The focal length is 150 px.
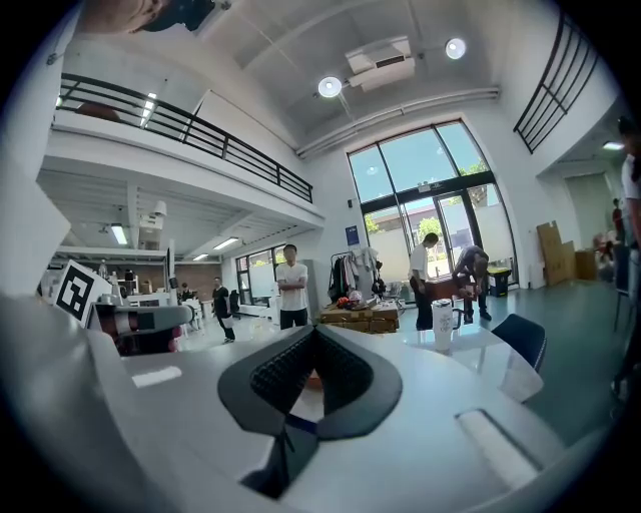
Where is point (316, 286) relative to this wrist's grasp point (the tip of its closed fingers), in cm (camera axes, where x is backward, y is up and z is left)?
(-379.8, -82.6, 2.4)

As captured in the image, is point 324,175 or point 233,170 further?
point 324,175

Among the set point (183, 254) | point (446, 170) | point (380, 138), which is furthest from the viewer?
point (183, 254)

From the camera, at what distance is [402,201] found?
3121 millimetres

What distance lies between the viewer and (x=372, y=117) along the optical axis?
2786 mm

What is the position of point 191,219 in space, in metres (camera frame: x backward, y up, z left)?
(-2.508, 0.656, 2.548)

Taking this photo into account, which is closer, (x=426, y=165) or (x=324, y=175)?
(x=426, y=165)

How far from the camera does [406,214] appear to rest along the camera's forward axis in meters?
3.111

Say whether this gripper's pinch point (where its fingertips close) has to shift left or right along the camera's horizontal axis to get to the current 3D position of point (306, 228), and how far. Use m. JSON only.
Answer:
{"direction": "left", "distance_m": 0.298}

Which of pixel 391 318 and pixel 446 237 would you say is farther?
pixel 446 237

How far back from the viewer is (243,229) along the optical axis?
3692 mm

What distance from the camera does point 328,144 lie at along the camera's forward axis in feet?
11.642

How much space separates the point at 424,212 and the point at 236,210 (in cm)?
394.1

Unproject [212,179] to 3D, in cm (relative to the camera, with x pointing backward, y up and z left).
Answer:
(-152.9, 88.6, 128.4)

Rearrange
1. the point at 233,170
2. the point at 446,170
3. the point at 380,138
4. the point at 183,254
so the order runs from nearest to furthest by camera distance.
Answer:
the point at 233,170 → the point at 446,170 → the point at 380,138 → the point at 183,254

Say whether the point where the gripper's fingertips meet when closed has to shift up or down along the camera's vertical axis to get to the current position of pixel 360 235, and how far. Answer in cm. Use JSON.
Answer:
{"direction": "up", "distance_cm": 43.4}

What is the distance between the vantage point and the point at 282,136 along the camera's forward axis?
3.353 meters

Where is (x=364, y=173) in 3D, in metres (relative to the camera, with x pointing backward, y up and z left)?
(-3.604, 2.048, -1.194)

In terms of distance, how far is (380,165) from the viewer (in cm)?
339.3

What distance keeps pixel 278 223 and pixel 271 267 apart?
184.9 cm

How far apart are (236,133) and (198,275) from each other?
5238 mm

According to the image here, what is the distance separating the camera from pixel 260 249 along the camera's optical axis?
517.9 centimetres

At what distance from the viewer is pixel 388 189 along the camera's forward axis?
3296 millimetres

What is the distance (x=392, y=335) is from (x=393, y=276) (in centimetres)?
277.7

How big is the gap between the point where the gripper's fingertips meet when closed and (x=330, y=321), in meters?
2.423

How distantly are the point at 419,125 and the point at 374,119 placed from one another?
117.5cm

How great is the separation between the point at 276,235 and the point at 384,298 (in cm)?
345.9
